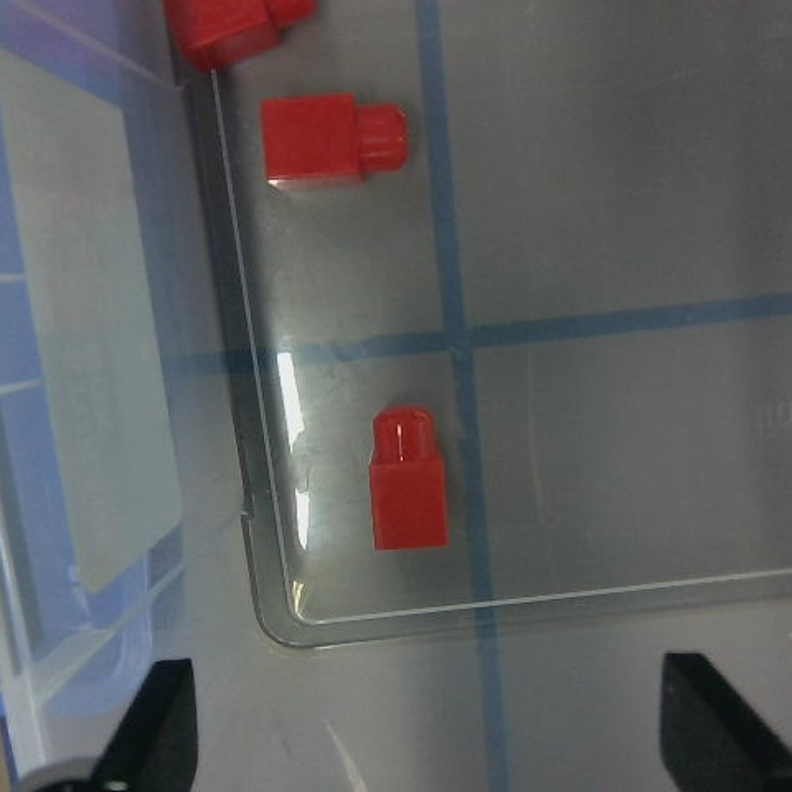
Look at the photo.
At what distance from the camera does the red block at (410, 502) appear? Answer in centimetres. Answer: About 31.6 cm.
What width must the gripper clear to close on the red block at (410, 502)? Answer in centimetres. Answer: About 3.1 cm, judging by the image.
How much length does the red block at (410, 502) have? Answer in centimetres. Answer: That's around 5.9 cm.
